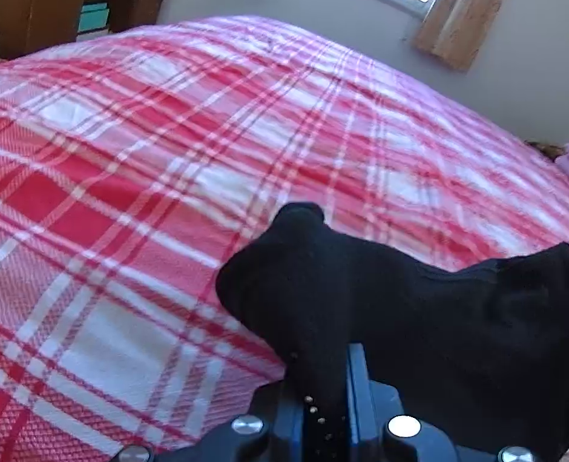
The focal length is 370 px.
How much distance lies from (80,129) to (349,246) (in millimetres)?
239

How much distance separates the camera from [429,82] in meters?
1.99

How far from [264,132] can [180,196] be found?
0.17 metres

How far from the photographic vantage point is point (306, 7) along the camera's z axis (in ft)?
6.33

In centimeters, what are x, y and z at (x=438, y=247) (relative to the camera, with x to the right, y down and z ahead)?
(14.7, 1.4, 33.5)

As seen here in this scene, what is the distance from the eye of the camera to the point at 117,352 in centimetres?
15.0

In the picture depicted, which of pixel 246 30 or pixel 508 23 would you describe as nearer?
pixel 246 30

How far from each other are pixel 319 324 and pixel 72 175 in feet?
0.64

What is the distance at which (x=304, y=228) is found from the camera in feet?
0.46

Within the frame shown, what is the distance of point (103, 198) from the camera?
0.22 metres

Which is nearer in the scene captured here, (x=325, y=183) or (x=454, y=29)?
(x=325, y=183)

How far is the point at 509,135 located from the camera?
4.137 ft

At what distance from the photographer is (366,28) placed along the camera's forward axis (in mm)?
1929

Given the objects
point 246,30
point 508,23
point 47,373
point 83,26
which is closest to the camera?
point 47,373

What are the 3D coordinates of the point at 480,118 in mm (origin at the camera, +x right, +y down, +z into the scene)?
(748, -454, 1256)

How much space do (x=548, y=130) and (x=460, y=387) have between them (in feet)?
8.21

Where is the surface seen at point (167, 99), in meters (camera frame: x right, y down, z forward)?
(-0.125, -0.139, 0.360)

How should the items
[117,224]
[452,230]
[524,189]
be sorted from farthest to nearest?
[524,189] → [452,230] → [117,224]

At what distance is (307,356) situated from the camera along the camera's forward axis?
4.32 inches

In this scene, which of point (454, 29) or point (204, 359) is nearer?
point (204, 359)

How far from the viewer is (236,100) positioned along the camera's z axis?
0.43 m

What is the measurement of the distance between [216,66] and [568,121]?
7.917 ft

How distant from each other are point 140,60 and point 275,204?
11.19 inches
